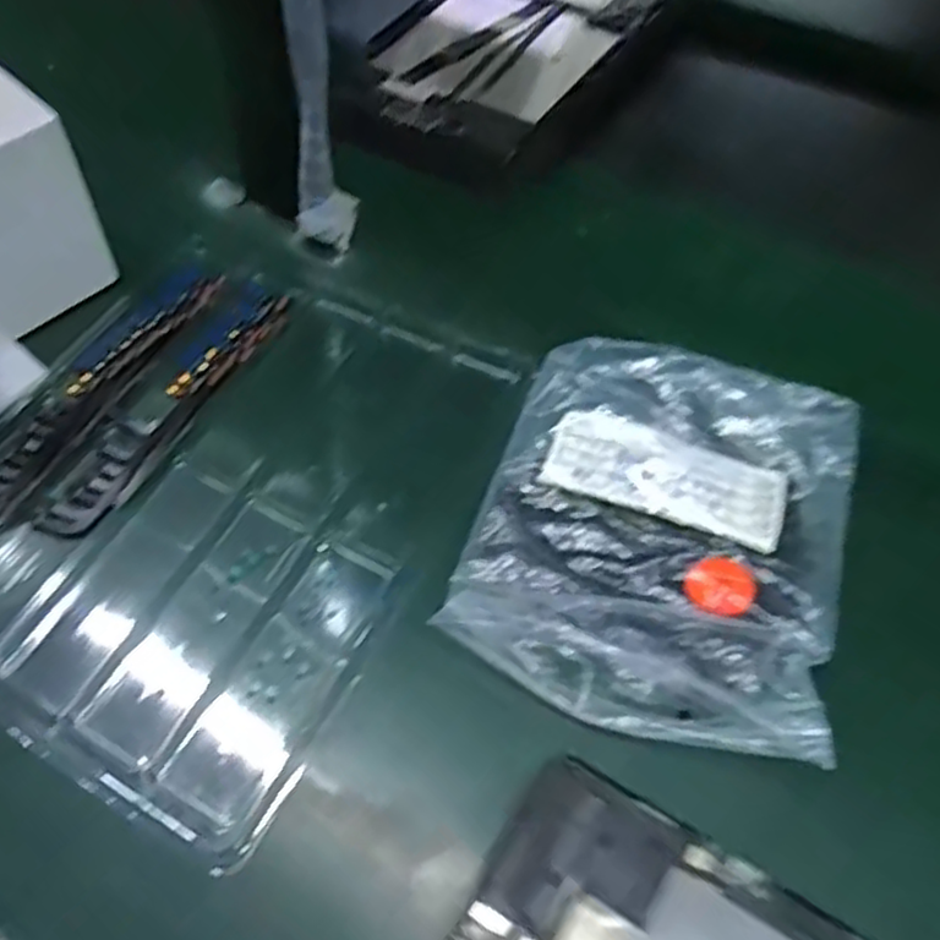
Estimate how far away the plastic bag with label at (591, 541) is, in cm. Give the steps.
Edge pixels: (428, 621), (828, 721)
Actual size ≈ 17.1 cm
Size in the image = √((828 - 428)² + (721 - 621)²) = 412 px
Focal length ≈ 830 px
Depth = focal length · actual size / size in the image = 830 · 17.1 / 412 = 34.4 cm
